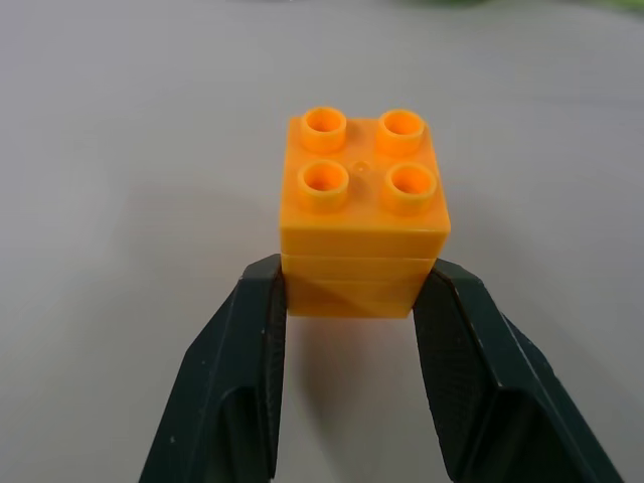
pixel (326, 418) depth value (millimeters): 96
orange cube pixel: (362, 215)
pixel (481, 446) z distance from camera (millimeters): 63
